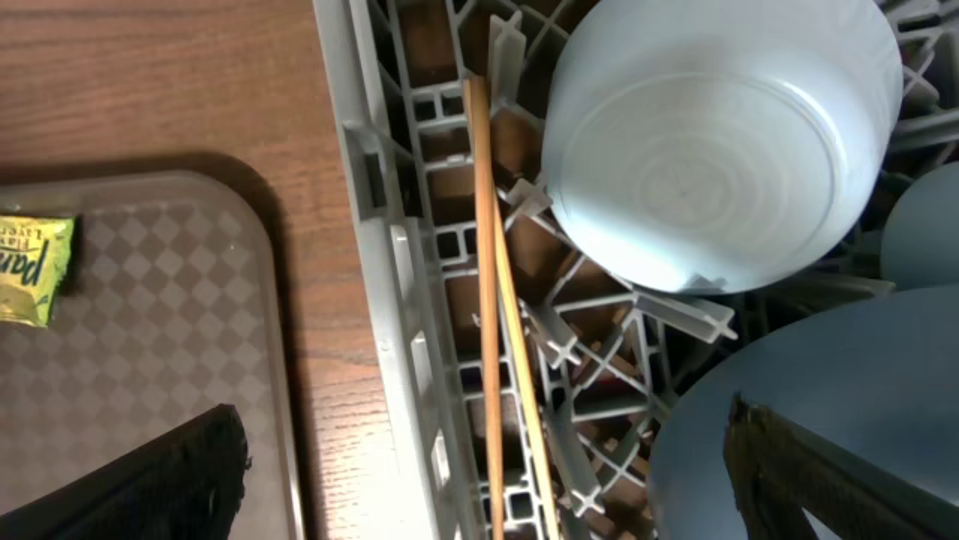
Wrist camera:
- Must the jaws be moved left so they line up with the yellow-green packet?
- Yes.
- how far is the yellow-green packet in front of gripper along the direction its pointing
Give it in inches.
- It's 6.2 inches.
